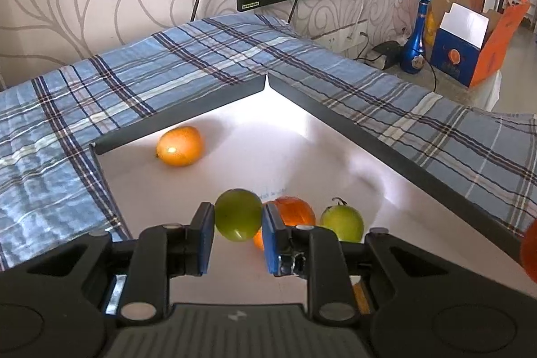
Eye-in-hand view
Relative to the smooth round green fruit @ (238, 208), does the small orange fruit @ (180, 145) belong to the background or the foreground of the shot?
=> The background.
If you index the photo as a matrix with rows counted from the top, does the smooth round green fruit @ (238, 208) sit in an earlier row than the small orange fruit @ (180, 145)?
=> No.
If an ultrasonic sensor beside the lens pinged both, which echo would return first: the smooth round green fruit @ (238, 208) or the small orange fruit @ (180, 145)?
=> The smooth round green fruit.
